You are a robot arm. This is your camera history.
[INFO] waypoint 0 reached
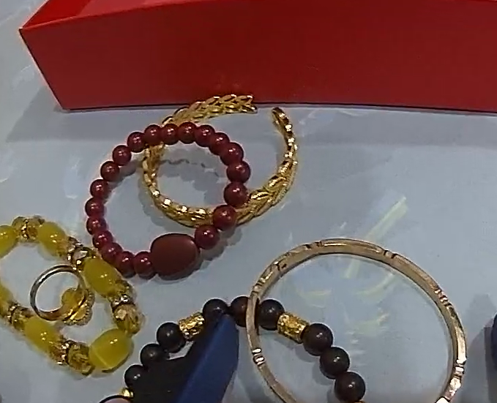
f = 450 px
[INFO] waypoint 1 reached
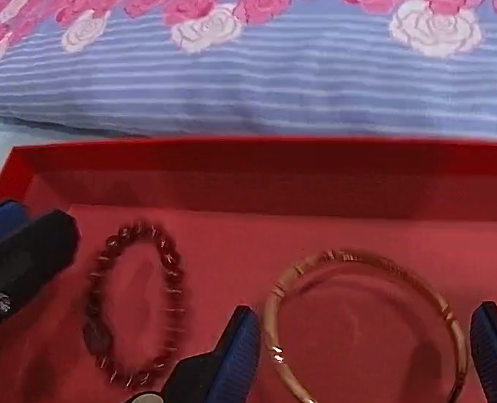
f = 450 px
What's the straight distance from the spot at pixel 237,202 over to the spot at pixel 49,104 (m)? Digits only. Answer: 0.140
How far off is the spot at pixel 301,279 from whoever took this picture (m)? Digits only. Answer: 0.160
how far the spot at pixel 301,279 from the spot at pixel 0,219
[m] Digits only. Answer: 0.109
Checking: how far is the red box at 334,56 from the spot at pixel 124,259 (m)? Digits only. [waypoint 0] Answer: 0.097
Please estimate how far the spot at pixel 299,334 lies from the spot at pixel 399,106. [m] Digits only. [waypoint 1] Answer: 0.087
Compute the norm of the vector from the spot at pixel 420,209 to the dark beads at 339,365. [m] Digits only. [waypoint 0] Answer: 0.057
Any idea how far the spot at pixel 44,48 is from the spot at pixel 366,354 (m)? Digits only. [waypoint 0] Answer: 0.173
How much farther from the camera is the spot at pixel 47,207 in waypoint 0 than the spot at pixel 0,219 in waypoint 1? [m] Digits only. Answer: 0.037
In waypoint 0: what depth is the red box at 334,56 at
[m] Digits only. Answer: 0.149
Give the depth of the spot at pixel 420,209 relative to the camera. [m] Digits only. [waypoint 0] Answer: 0.135
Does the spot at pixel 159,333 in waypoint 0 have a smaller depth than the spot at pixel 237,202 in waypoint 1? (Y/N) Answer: Y
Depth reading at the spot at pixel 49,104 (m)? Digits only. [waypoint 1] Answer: 0.239
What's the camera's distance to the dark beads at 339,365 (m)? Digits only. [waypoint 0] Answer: 0.109
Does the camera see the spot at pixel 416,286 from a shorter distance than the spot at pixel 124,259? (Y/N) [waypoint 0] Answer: Y
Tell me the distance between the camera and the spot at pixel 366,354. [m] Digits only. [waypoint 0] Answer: 0.113
